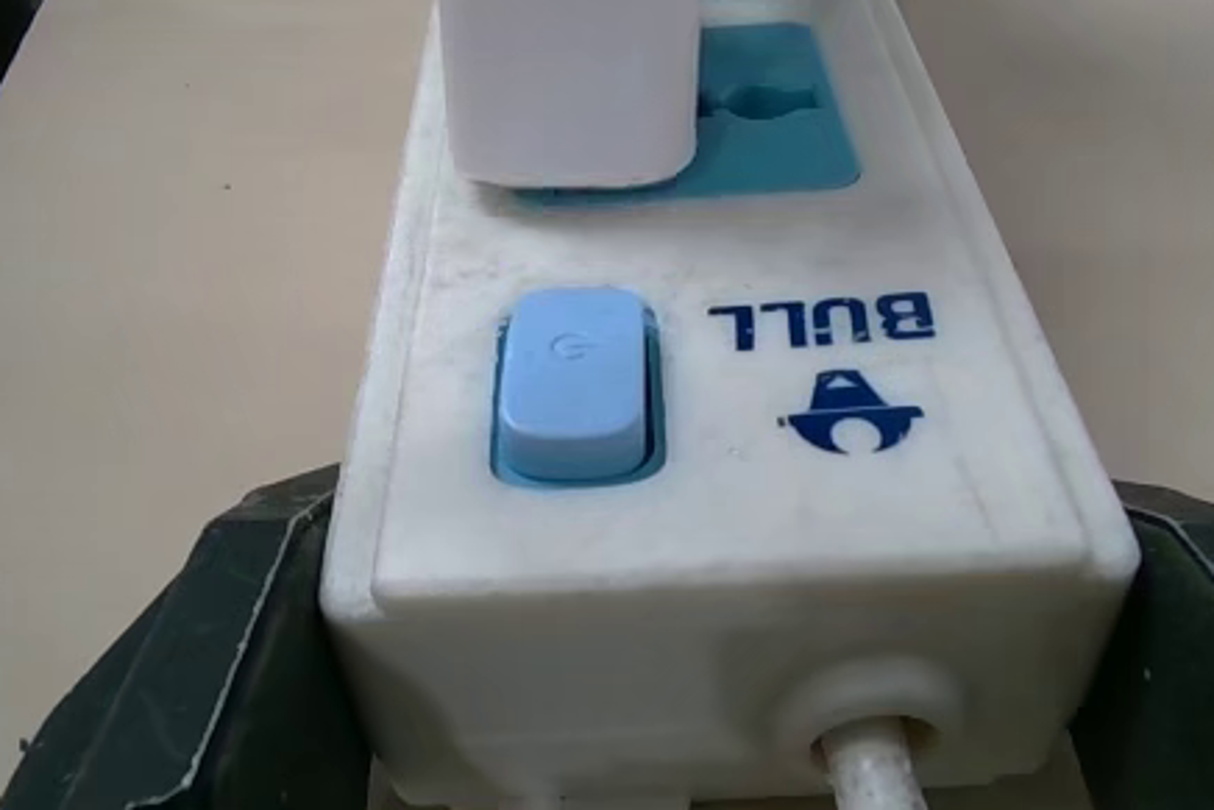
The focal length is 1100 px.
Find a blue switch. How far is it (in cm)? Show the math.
Location: (569, 382)
Opposite edges: (497, 382), (656, 390)
Apparent span = sqrt((656 - 497)^2 + (390 - 382)^2) = 159 px
Actual span: about 1.1 cm
Distance from the camera = focal length * actual span / apparent span = 1100 * 1.1 / 159 = 7.6 cm
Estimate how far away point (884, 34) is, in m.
0.118
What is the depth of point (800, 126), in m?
0.104
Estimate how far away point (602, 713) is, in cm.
7.8
